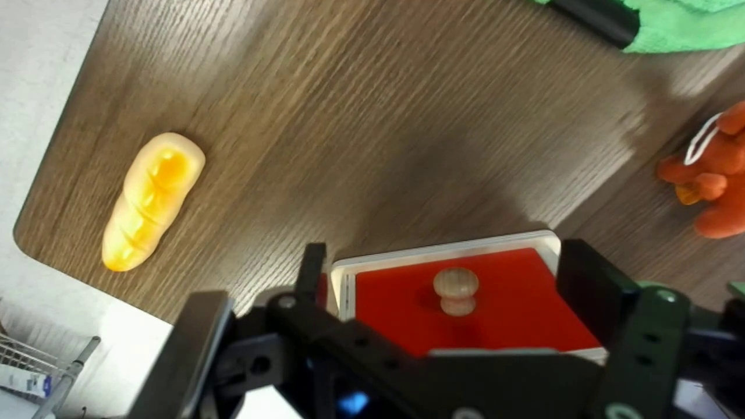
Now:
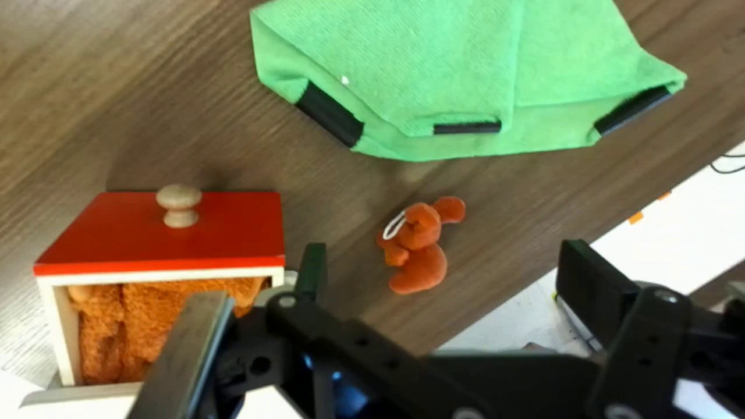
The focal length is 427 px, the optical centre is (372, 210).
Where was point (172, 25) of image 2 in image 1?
out of view
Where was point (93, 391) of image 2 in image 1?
hidden
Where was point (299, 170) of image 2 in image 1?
[550, 96]
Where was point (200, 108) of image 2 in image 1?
[429, 42]
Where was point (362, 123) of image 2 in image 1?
[636, 11]
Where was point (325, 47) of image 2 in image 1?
out of view
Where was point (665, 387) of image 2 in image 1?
on the gripper
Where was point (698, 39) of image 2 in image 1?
out of view
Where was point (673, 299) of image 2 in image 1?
on the gripper
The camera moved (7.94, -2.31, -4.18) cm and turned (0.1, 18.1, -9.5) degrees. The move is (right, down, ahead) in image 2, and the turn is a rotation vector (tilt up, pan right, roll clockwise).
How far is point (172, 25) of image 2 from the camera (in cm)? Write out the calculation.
Match in image 1: out of view, so can't triangulate
Depth ~ 23.8 cm
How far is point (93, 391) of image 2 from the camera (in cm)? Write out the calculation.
Match in image 1: hidden, so can't triangulate
Depth ~ 22.7 cm
